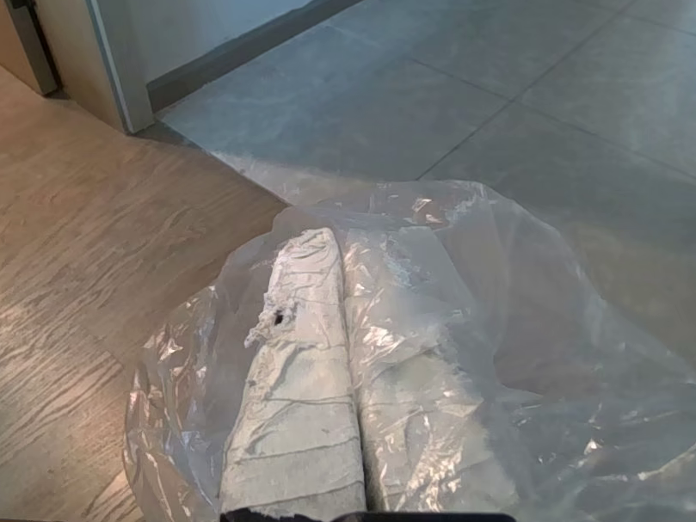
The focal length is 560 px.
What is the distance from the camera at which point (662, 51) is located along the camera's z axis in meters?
1.59

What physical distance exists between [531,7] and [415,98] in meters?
0.63

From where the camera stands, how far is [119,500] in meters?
0.71

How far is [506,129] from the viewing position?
131.8 cm

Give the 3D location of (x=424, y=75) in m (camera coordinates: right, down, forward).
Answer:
(0.190, -0.475, 1.464)

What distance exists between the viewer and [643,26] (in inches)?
66.47

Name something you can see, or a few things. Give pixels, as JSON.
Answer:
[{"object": "trash bag", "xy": [513, 357]}]

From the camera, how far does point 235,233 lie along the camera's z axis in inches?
41.34

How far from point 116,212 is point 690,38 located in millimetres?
1610

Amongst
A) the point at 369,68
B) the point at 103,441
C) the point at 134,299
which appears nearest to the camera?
the point at 103,441

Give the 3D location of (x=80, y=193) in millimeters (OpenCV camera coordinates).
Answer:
(-561, -142, 1105)

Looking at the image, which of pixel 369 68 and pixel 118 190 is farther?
pixel 369 68

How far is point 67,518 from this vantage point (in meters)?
0.69

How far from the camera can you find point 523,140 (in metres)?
1.30

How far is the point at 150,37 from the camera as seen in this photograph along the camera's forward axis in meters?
1.20

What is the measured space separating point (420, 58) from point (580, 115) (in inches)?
16.90

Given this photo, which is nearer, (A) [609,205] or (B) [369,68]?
(A) [609,205]

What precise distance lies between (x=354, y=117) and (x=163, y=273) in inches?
23.98
